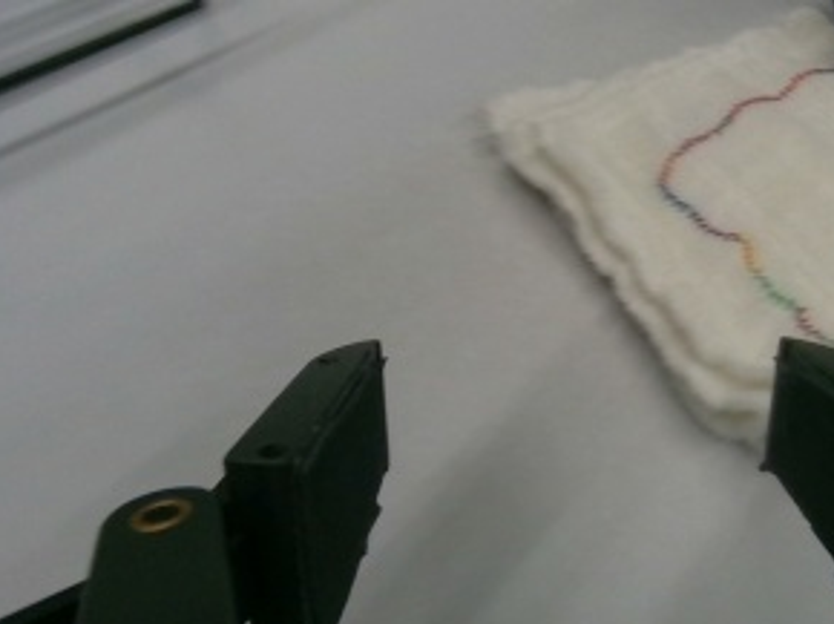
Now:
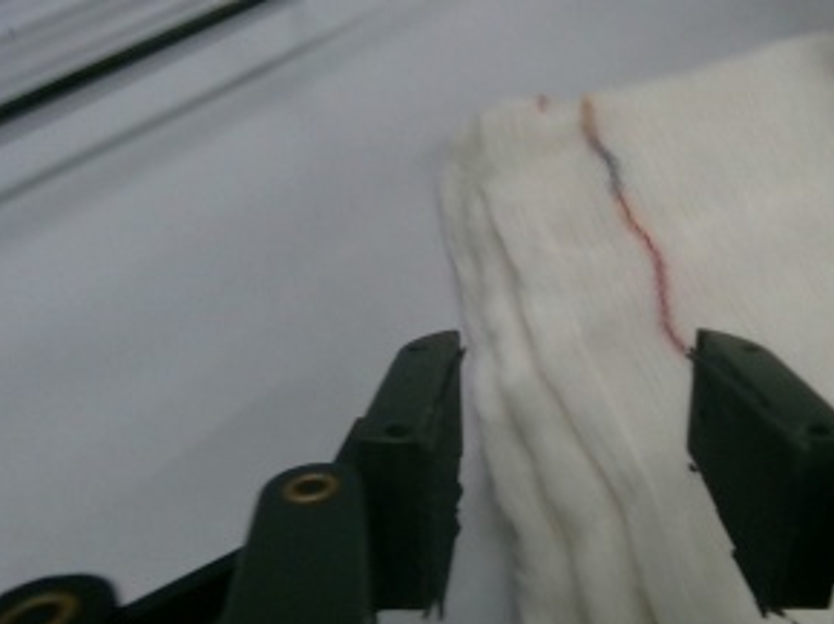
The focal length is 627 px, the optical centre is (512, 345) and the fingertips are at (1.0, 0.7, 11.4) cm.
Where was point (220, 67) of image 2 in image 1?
[133, 74]
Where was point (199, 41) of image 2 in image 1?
[111, 54]
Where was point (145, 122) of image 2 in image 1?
[61, 121]
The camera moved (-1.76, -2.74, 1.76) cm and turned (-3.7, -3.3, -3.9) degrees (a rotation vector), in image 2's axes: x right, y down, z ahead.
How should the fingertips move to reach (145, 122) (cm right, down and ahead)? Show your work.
In image 1: (61, 121)
Lens distortion: small
With the camera's turn undone = (61, 121) rotated by (3.7, 3.3, 3.9) degrees = (120, 55)
Disparity in y = 55 - 122 = -67 px
Pixels from centre = 55 - 345 = -290 px
Depth = (focal length * move down - pixels from centre * move ahead) / disparity = (627 * (-2.74) - (-290) * 1.76) / (-67) = (-1717.98 - (-510.4)) / (-67) = -1207.58 / (-67) = 18.0 cm
Right of the camera = (x - centre x) * depth / focal length = (145 - 512) * 18.0 / 627 = -10.5 cm
Down from the camera = (y - centre y) * depth / focal length = (122 - 345) * 18.0 / 627 = -6.4 cm
Offset = (right, down, depth) - fingertips = (-10.5, -6.4, 18.0) - (1.0, 0.7, 11.4) = (-11.5, -7.1, 6.6) cm
Would the fingertips close on that exact spot? no
